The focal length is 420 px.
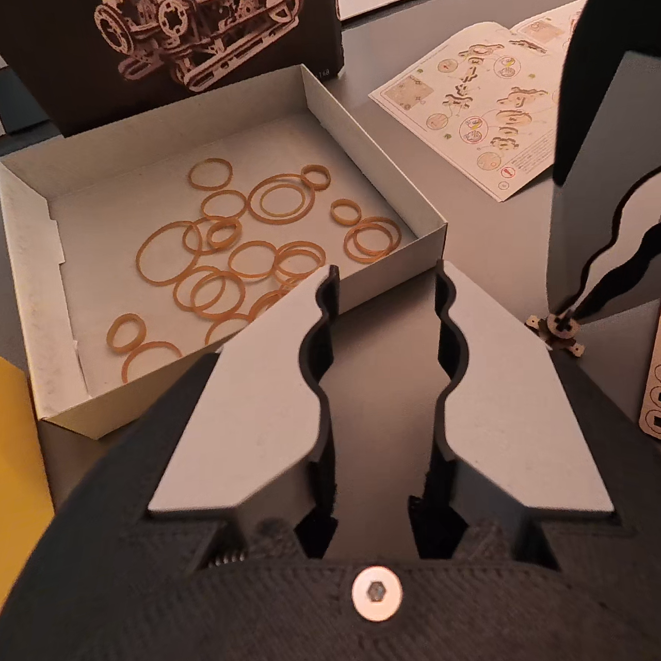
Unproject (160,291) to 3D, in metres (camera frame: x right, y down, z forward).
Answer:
(-0.088, -0.023, 0.238)

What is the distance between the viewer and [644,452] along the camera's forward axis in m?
0.065

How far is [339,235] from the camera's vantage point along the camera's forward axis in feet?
0.793

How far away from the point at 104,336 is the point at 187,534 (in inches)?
7.42

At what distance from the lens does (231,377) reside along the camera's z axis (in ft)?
0.302

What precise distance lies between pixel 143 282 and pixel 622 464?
9.32 inches

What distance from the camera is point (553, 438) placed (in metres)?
0.070

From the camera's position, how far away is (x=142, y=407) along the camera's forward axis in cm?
20.1

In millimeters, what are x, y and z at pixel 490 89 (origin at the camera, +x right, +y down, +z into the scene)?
(115, -173, 272)

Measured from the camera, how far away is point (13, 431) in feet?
0.620

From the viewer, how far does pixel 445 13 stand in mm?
350

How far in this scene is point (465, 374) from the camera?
8.5 centimetres

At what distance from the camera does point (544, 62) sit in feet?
0.889

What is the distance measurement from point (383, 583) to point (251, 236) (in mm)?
221

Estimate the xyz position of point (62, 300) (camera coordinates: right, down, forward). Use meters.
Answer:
(-0.135, -0.017, 0.237)

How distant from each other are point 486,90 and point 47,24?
25.5cm
